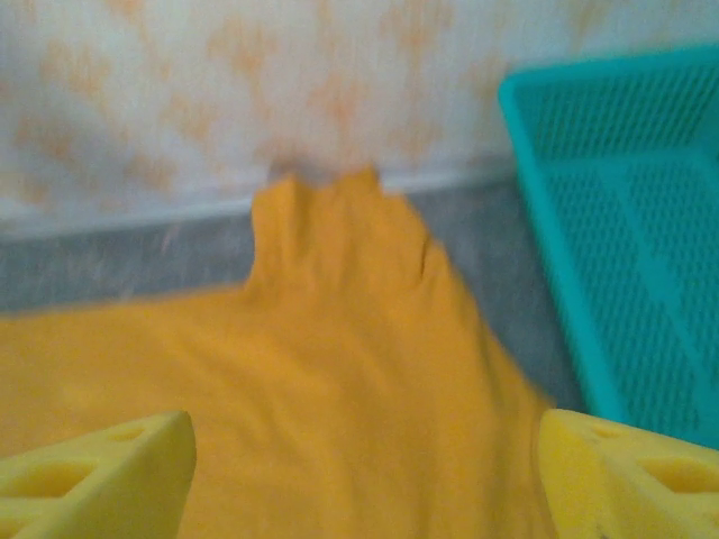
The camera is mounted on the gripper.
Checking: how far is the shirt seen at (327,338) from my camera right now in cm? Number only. 39.8
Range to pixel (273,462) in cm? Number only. 35.2
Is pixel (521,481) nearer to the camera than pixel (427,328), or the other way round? pixel (521,481)
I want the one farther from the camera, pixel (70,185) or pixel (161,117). pixel (70,185)
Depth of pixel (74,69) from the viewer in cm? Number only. 35.8
